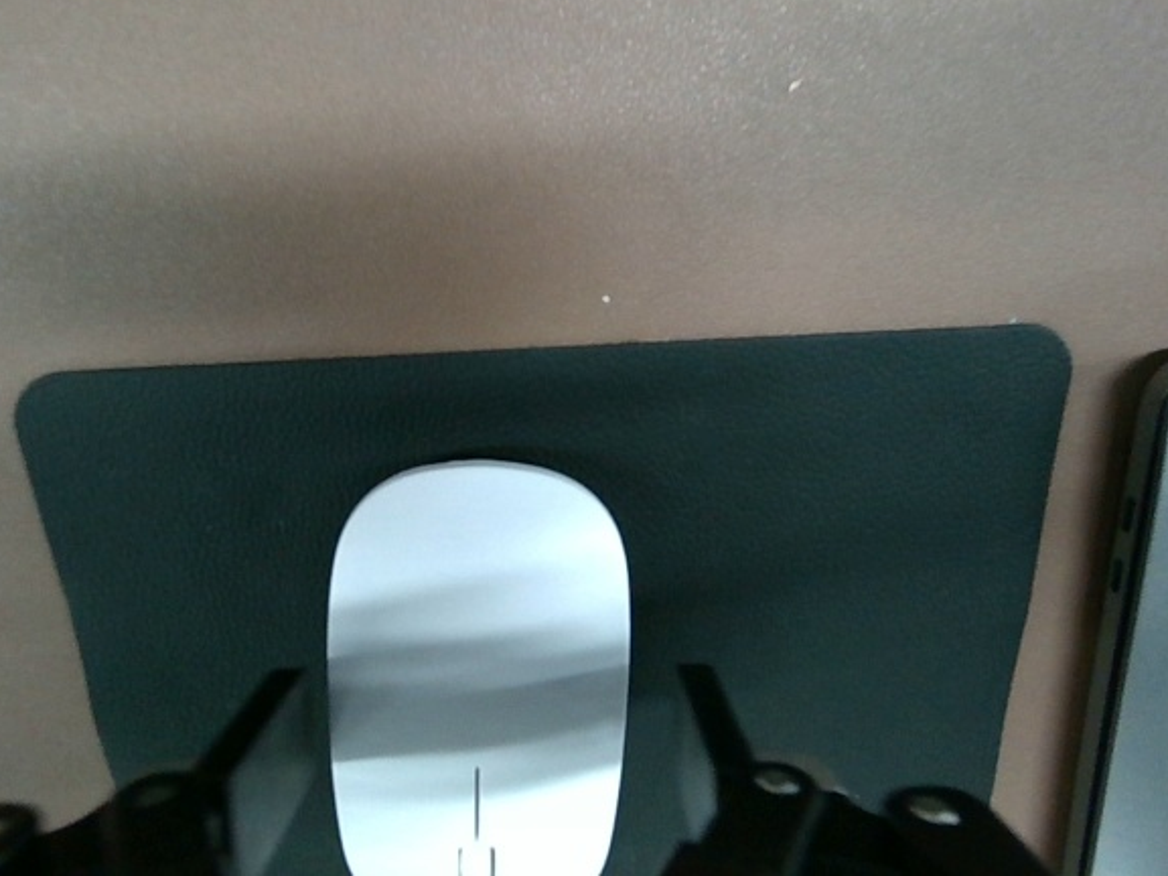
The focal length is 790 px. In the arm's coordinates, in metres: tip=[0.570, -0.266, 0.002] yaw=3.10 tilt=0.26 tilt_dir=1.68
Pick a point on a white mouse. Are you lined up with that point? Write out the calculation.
White mouse: at (477, 653)
Where the gripper would land: (494, 695)
Error right in the image ≈ -0.002 m
Error up in the image ≈ 0.018 m
Image right, in the arm's axes = (cos(yaw), sin(yaw)) = (cos(3.10), sin(3.10)) = (-0.999, 0.042)
Image up, in the arm's axes = (-sin(yaw), cos(yaw)) = (-0.042, -0.999)
Move = error right · image right + error up · image up = -0.002 · (-0.999, 0.042) + 0.018 · (-0.042, -0.999) = (0.001, -0.018) m
New position = tip + move = (0.570, -0.266) + (0.001, -0.018) = (0.571, -0.284) m
Distance to move = √(0.001² + (-0.018)²) = 0.018 m
Lined up (within 0.02 m)? 0.018 < 0.02, so yes
